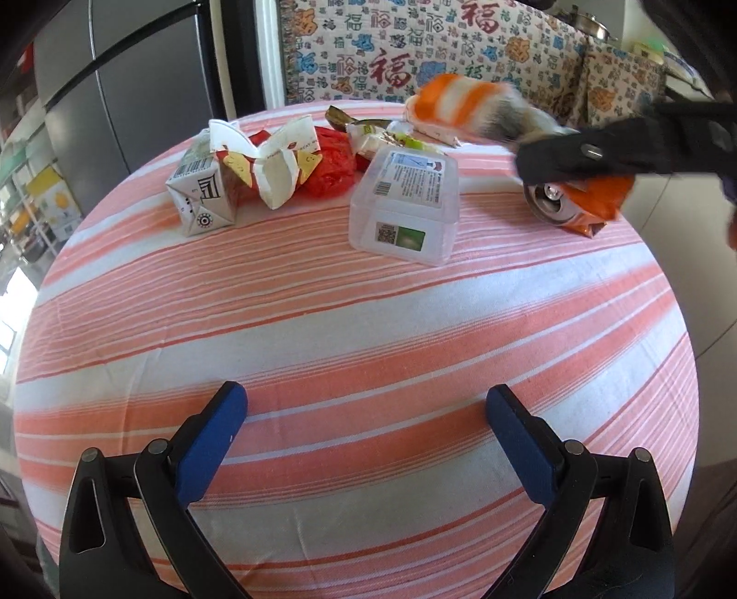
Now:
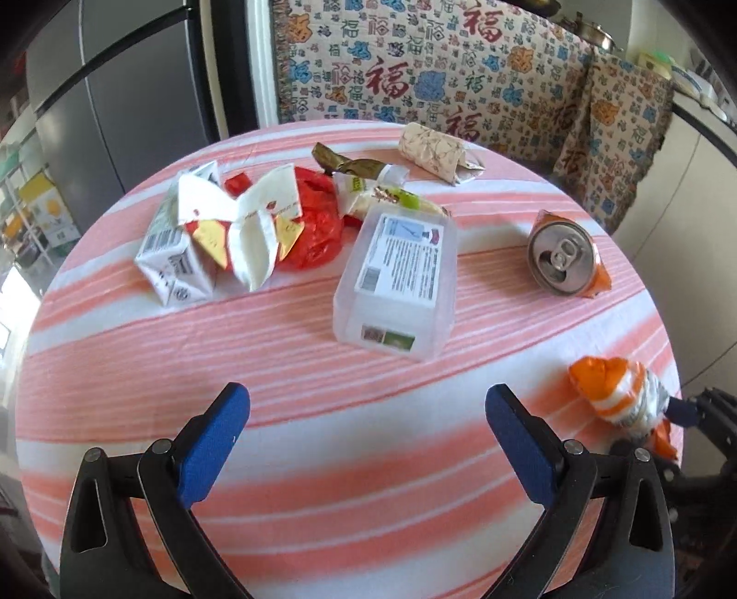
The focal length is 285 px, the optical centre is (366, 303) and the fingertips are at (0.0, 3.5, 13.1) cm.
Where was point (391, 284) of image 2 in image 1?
[401, 191]
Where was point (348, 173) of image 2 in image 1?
[360, 124]
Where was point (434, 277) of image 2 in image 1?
[438, 190]
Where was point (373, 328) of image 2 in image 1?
[387, 225]
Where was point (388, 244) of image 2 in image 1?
[396, 169]
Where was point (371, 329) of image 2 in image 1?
[385, 227]
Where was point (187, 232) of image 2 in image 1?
[217, 159]
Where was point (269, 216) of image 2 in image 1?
[290, 151]
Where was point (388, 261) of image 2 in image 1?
[398, 178]
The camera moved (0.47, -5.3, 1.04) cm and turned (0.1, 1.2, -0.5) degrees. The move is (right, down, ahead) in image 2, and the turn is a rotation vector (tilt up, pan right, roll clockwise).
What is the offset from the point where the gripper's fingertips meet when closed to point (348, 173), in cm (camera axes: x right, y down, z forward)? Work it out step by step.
Same point in image 1: (360, 124)
Lens distortion: too large to triangulate
Depth by eye ~ 19.9 cm
Right of the camera ~ -1.3 cm
Down from the camera ~ -9.8 cm
Offset = (right, down, depth) - fingertips = (-1.3, -9.8, 19.9) - (0.0, 3.5, 13.1) = (-1.3, -13.3, 6.8) cm
Between the fingers? no
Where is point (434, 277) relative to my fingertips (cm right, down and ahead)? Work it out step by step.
Same point in image 1: (438, 190)
Lens distortion: too large to triangulate
Depth by eye ~ 14.2 cm
Right of the camera = (x - centre x) * depth / focal length = (434 - 366) * 14.2 / 285 = 3.4 cm
Down from the camera = (y - centre y) * depth / focal length = (277 - 303) * 14.2 / 285 = -1.3 cm
Offset = (right, down, depth) - fingertips = (3.4, -1.3, 14.2) - (0.0, 3.5, 13.1) = (3.4, -4.8, 1.1) cm
Between the fingers? no
